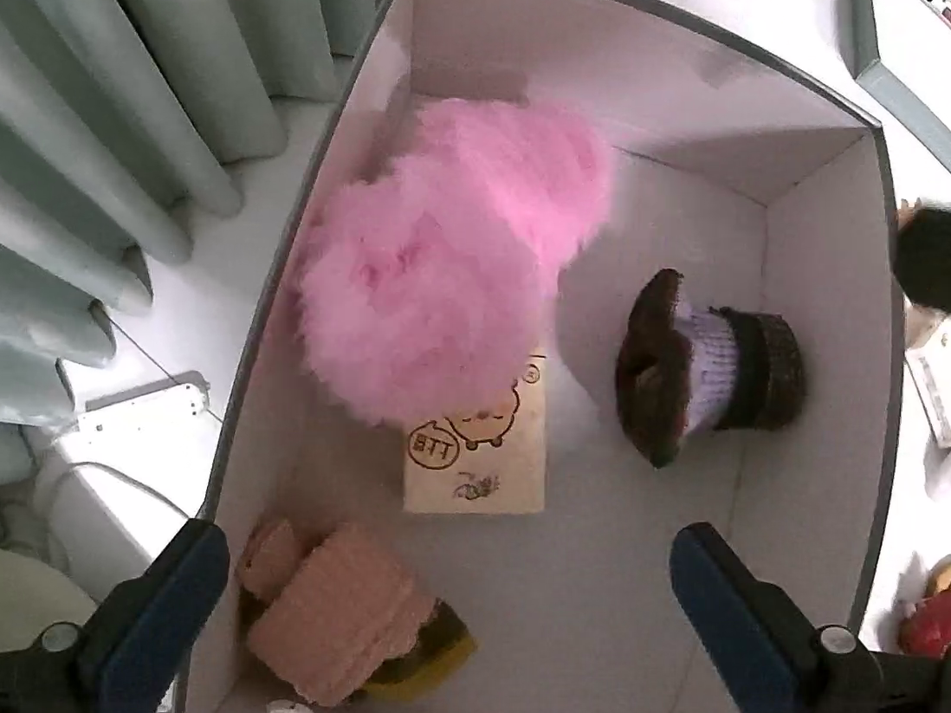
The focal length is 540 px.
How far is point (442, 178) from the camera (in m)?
0.14
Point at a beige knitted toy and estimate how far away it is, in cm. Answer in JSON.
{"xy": [339, 620], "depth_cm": 15.5}
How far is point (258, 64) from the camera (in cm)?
70.2
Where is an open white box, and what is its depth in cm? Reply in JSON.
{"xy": [832, 334], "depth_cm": 17.3}
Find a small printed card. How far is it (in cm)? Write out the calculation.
Position in the image: (486, 456)
Edge pixels: (410, 431), (546, 432)
Apparent span = sqrt((546 - 410)^2 + (432 - 431)^2) = 136 px
Physical span ≈ 5.0 cm
Depth = focal length * physical span / apparent span = 540 * 5.0 / 136 = 19.9 cm
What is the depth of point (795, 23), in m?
0.28
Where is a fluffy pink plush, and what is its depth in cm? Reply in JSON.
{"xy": [443, 265], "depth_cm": 12.7}
